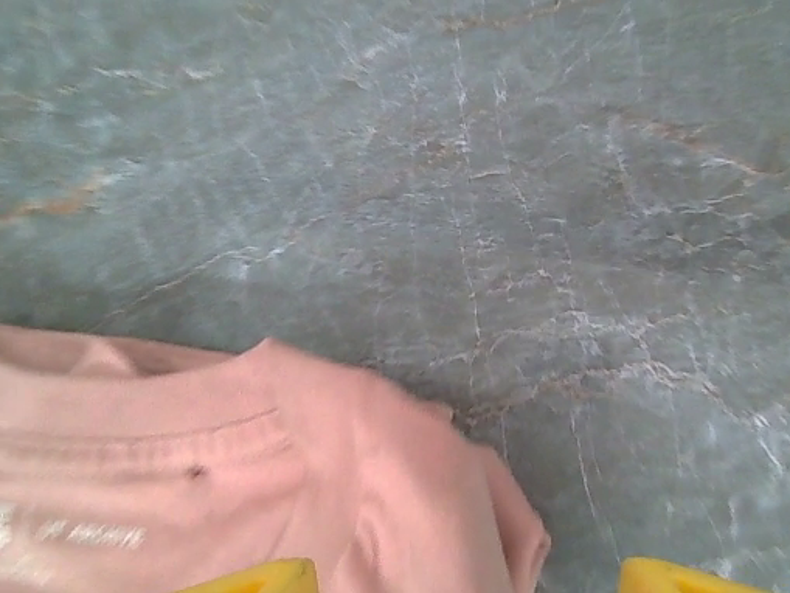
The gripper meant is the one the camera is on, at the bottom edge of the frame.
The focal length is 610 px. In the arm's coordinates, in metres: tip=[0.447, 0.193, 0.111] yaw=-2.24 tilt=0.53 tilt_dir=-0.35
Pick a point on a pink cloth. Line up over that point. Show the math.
Pink cloth: pixel (137, 471)
Going straight down, the gripper lands at: (511, 507)
Offset right in the image ~ -0.099 m
Offset up in the image ~ 0.008 m
Image right, in the arm's axes = (cos(yaw), sin(yaw)) = (cos(-2.24), sin(-2.24)) = (-0.620, -0.784)
Image up, in the arm's axes = (-sin(yaw), cos(yaw)) = (0.784, -0.620)
Move = offset right * image right + offset up * image up = -0.099 * (-0.620, -0.784) + 0.008 * (0.784, -0.620) = (0.068, 0.073) m
New position = tip + move = (0.447, 0.193) + (0.068, 0.073) = (0.515, 0.266) m
Distance to move = sqrt(0.068**2 + 0.073**2) = 0.100 m
Lined up before the move (within 0.02 m)? 0.100 >= 0.02, so no
